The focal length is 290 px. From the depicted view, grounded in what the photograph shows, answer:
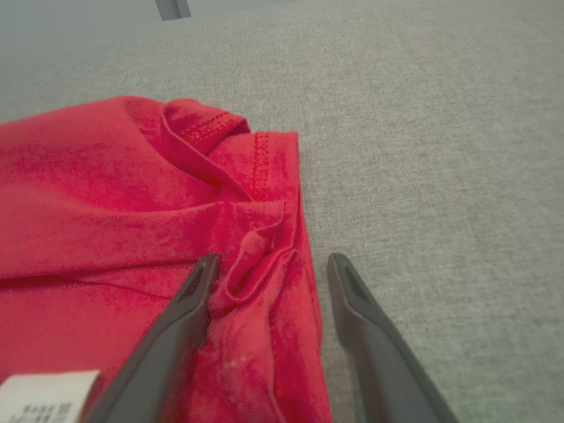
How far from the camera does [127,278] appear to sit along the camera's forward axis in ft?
0.30

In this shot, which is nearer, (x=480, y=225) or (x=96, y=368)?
(x=96, y=368)

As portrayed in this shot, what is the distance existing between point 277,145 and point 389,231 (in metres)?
0.05

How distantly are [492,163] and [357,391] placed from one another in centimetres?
10.1

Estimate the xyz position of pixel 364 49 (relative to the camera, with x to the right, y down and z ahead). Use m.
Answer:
(0.048, -0.096, 0.181)

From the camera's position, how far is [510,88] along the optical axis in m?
0.15

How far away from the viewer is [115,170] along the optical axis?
103mm

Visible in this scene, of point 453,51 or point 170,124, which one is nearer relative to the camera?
point 170,124

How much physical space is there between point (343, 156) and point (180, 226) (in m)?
0.07

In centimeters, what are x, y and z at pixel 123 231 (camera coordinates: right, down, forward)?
(-5.2, 0.6, 9.2)

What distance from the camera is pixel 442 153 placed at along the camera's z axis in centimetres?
12.2

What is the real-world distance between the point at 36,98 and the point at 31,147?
0.10 m

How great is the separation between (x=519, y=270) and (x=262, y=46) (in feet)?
0.61

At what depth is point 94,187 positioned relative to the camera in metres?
0.10

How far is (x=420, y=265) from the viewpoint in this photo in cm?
9.4

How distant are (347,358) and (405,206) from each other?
0.06 metres

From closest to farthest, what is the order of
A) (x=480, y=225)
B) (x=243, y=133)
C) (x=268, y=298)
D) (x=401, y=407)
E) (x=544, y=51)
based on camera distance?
(x=401, y=407) → (x=268, y=298) → (x=480, y=225) → (x=243, y=133) → (x=544, y=51)

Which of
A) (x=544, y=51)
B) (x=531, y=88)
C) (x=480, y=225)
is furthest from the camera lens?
(x=544, y=51)

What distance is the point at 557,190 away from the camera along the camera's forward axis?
10.9 centimetres

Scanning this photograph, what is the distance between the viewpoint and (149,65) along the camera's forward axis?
0.19 metres

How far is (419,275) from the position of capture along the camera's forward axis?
9.2 centimetres

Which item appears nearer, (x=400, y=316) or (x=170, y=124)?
(x=400, y=316)

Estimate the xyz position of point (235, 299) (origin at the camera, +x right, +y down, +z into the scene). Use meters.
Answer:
(-0.014, 0.025, 0.081)
